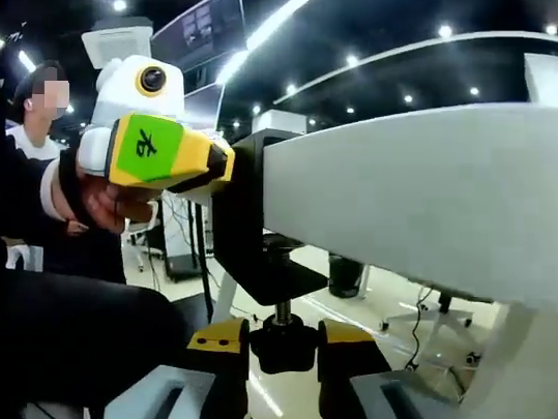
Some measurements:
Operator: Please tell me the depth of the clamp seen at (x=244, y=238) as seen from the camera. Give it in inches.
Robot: 2.8 inches.
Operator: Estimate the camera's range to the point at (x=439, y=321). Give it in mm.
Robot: 747 millimetres.
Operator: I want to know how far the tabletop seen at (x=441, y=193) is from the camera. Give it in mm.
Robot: 23 millimetres.
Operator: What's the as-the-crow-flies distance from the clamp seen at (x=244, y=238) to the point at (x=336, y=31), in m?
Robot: 3.369 metres.
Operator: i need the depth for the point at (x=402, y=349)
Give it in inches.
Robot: 29.2 inches.
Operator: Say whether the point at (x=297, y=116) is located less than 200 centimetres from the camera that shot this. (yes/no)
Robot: No.
